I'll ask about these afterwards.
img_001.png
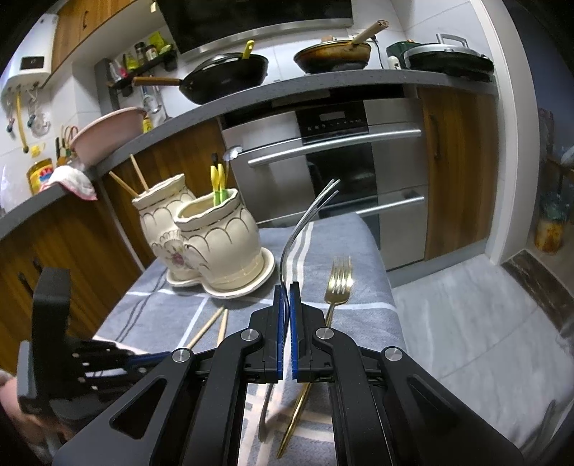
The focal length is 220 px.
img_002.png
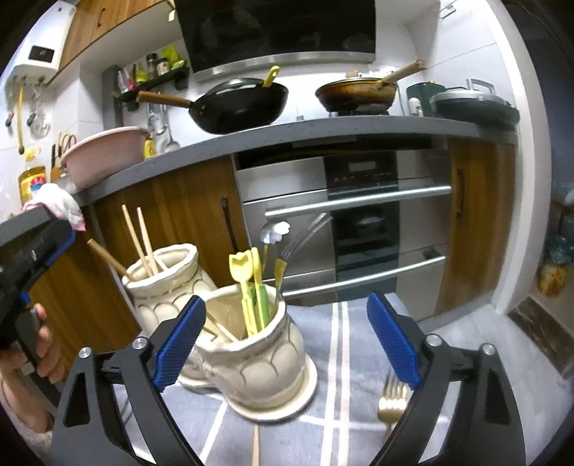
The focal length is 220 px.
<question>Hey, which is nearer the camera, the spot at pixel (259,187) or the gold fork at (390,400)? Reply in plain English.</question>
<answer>When the spot at pixel (259,187) and the gold fork at (390,400) are compared by distance to the camera, the closer is the gold fork at (390,400).</answer>
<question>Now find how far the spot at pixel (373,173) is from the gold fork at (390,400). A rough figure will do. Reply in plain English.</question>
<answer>The vector from the gold fork at (390,400) to the spot at pixel (373,173) has a length of 47cm.</answer>
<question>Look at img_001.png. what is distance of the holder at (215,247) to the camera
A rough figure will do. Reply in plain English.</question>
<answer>Along the camera's viewing axis, the holder at (215,247) is 21cm out.</answer>
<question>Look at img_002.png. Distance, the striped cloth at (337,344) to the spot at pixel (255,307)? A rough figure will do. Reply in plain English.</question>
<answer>A straight line from the striped cloth at (337,344) to the spot at pixel (255,307) would be 13cm long.</answer>
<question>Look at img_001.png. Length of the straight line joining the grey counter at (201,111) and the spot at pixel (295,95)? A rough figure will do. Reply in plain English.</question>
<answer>The 3D distance between the grey counter at (201,111) and the spot at pixel (295,95) comes to 26cm.</answer>
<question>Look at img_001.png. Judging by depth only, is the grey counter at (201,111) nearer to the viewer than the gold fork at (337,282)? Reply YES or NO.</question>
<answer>NO</answer>
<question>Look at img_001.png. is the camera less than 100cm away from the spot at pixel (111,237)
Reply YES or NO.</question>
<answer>YES</answer>
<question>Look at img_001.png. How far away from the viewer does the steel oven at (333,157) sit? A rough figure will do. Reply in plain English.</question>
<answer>Seen from the camera, the steel oven at (333,157) lies at a depth of 57cm.</answer>
